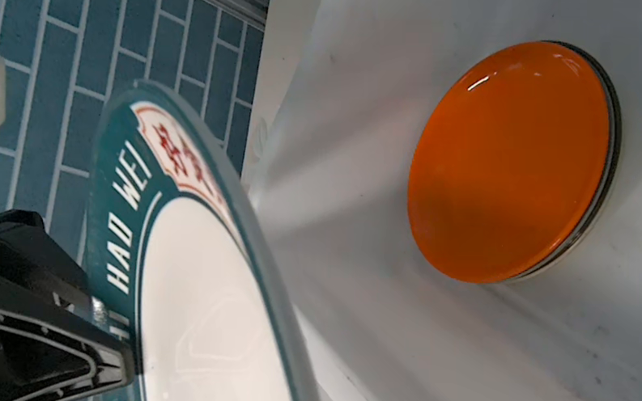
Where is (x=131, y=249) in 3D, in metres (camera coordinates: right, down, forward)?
(-0.060, 0.016, 0.176)

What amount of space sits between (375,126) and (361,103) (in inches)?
0.78

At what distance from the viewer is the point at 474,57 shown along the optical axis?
0.415 m

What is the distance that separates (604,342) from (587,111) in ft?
0.418

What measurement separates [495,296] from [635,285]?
0.307ft

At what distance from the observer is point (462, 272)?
1.182 ft

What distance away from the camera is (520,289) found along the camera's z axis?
362mm

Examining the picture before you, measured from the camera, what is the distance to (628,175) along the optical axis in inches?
12.83

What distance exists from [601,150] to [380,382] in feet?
0.578

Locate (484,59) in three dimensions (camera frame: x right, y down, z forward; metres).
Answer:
(0.115, -0.088, 0.398)

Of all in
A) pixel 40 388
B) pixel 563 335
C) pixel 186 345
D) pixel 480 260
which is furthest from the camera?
pixel 480 260

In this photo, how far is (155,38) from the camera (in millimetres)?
760

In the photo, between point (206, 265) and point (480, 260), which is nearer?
point (206, 265)

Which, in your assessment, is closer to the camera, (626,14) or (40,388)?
(40,388)

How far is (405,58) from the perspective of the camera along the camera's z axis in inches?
15.32

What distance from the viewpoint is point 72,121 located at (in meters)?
0.693

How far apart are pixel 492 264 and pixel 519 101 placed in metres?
0.103

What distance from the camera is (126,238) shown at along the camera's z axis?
175 mm

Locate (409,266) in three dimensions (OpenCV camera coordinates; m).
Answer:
(0.069, 0.051, 0.420)

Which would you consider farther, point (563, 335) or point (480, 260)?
point (480, 260)

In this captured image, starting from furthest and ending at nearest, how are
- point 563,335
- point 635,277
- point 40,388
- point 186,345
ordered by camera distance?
point 563,335, point 635,277, point 40,388, point 186,345

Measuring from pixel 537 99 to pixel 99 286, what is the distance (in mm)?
283

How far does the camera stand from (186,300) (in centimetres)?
16.0
